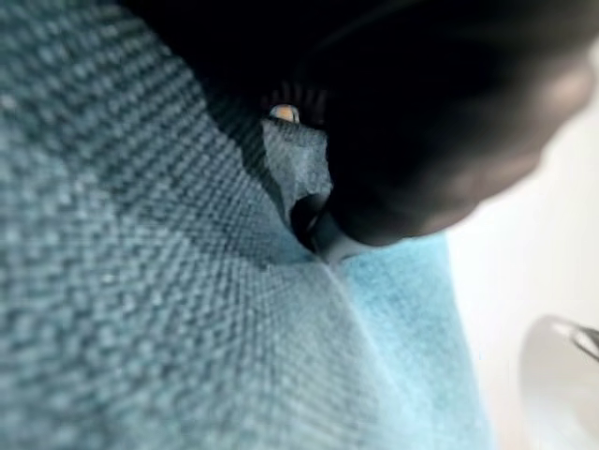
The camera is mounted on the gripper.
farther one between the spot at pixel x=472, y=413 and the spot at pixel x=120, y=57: the spot at pixel x=472, y=413
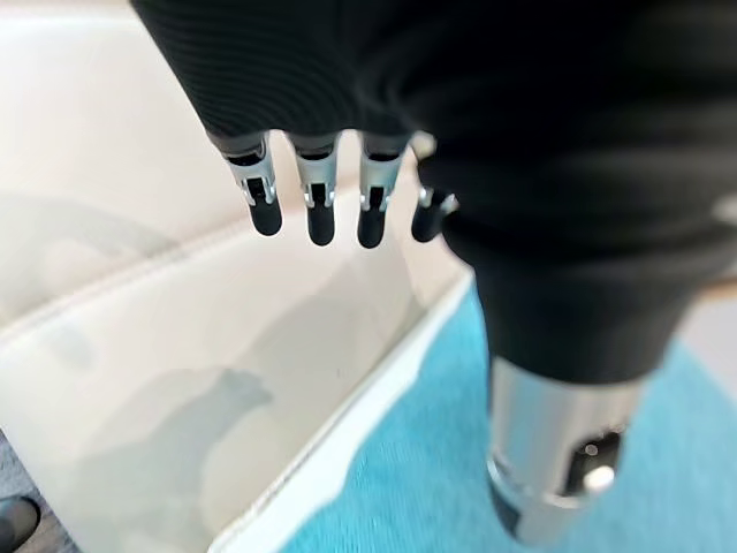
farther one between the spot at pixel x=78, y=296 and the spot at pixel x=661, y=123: the spot at pixel x=78, y=296
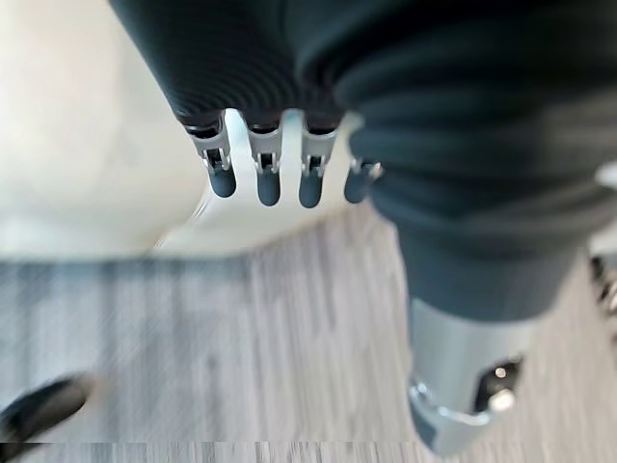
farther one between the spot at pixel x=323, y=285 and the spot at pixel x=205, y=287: the spot at pixel x=323, y=285
